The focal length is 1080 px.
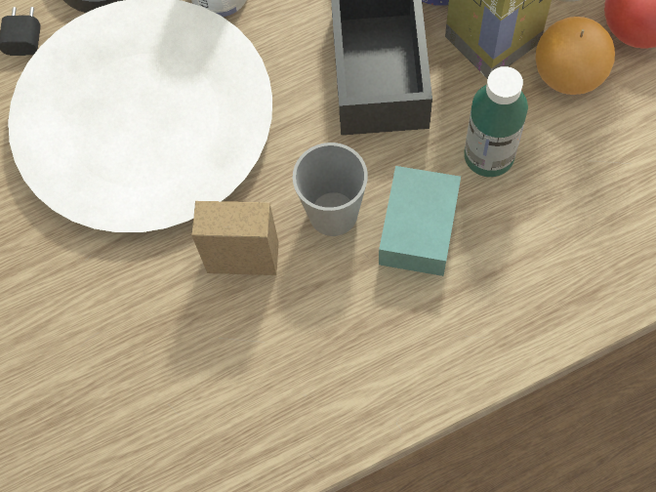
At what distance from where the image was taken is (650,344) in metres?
1.675

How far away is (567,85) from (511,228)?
148mm

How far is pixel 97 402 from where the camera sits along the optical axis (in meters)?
0.980

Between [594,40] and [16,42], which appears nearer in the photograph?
[594,40]

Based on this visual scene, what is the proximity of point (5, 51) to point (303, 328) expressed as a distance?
43.3cm

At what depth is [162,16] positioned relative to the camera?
1113 mm

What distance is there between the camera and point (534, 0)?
1004 millimetres

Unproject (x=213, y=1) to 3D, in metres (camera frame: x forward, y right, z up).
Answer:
(1.095, -0.117, 0.248)

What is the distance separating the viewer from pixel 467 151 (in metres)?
1.036

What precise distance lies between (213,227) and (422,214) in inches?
7.67

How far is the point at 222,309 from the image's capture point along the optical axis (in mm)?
1008

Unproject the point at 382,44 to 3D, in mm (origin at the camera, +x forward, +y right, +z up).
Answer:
(1105, 55, 206)

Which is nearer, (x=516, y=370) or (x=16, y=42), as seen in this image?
(x=516, y=370)

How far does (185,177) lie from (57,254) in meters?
0.144

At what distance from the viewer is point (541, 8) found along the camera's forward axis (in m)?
1.030

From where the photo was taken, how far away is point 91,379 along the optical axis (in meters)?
0.989

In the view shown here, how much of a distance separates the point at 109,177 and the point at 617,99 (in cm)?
50.7

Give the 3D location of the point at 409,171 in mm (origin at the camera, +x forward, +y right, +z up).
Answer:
(1010, 76, 70)

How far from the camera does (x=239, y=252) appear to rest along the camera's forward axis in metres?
0.966

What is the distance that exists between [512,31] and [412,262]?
0.241m
